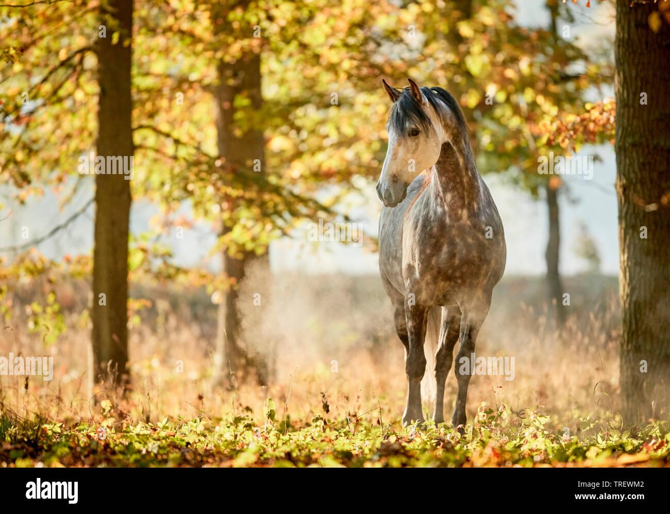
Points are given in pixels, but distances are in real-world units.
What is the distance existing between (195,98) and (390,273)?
10.4 metres

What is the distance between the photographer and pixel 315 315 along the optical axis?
3484 centimetres

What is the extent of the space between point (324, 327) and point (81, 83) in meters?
20.9

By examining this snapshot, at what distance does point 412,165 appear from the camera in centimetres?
909

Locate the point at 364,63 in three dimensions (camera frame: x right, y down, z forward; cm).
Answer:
(45, -302, 1895)

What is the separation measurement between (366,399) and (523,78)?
24.3 ft

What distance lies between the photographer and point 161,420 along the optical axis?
44.2 ft

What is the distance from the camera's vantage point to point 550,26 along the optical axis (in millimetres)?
27922

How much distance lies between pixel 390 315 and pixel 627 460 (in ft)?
48.9

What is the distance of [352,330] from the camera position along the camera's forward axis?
34156mm

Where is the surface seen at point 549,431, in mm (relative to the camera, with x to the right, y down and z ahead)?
(1986, 1618, 11312)

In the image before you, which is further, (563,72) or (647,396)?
(563,72)

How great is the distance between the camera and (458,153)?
10.2 metres

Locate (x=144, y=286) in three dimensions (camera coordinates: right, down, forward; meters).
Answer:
(-7.48, 1.14, 47.75)

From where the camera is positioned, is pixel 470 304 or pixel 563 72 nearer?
pixel 470 304

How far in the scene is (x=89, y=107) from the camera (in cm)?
1900

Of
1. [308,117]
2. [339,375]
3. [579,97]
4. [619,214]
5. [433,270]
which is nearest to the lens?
[433,270]

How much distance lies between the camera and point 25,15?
45.4ft

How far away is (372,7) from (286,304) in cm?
561

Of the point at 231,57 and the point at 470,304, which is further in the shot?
the point at 231,57

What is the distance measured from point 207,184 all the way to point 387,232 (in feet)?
17.3

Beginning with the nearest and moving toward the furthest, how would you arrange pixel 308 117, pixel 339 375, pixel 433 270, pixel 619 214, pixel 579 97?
pixel 433 270 → pixel 619 214 → pixel 339 375 → pixel 579 97 → pixel 308 117

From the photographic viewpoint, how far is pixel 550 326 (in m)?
28.3
